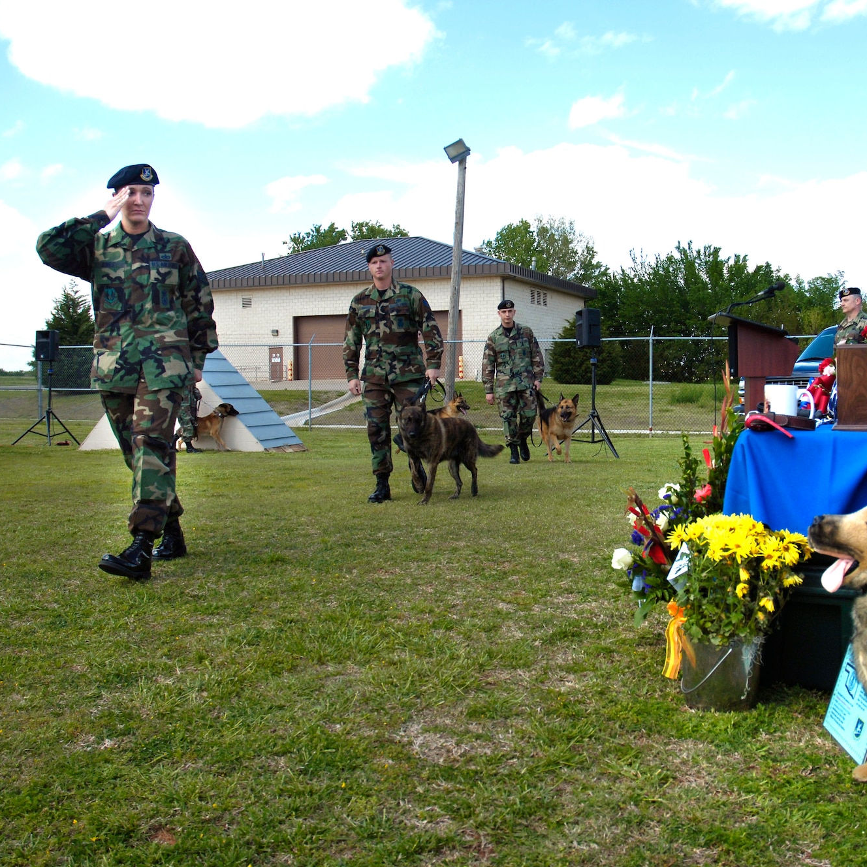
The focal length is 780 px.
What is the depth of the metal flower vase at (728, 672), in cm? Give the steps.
Edge pixels: (680, 672), (760, 672)
Actual size ≈ 29.8 cm
Apparent size = 760 − 680 = 80 px
Depth = focal length × actual size / apparent size = 780 × 29.8 / 80 = 290.6 cm
